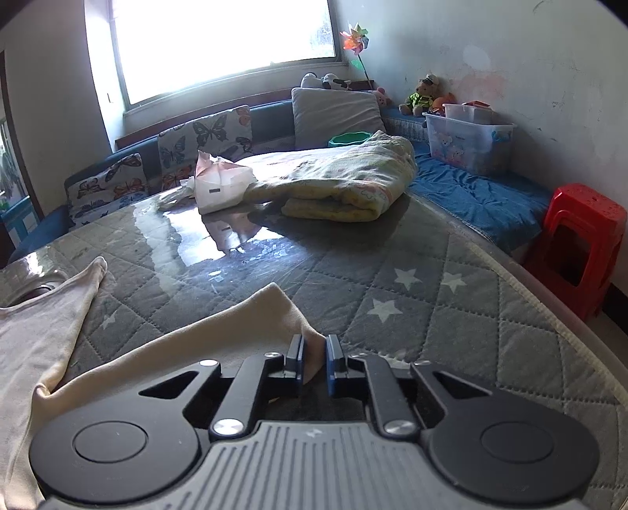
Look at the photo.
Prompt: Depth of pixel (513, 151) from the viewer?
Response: approximately 3.6ft

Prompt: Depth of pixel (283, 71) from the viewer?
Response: approximately 7.1ft

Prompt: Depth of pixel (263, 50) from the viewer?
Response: approximately 6.9ft

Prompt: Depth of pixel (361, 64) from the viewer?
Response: approximately 6.4ft

